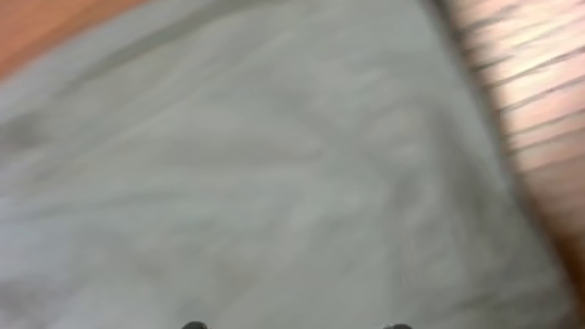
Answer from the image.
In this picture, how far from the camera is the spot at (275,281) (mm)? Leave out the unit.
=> 286
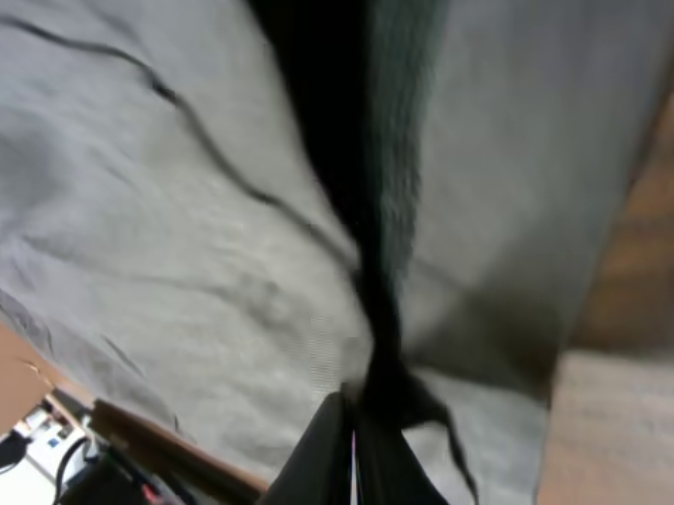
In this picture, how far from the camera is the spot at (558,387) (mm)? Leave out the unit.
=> 84
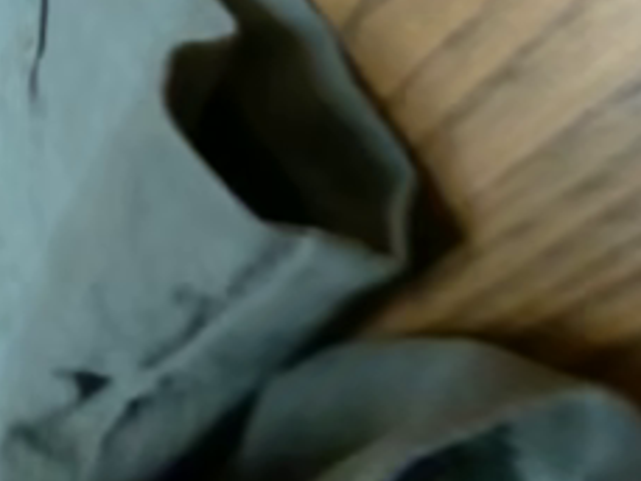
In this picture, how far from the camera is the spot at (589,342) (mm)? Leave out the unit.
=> 111
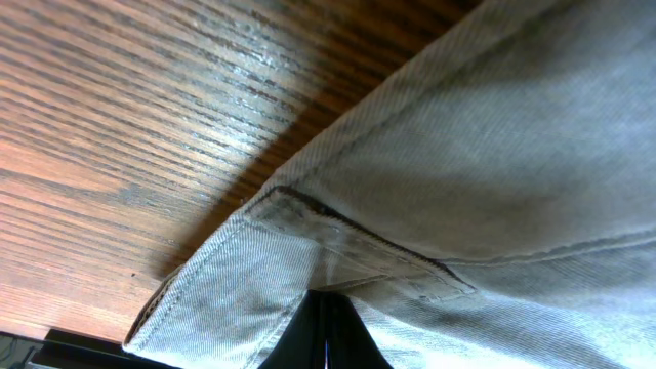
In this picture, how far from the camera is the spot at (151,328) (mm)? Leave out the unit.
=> 97
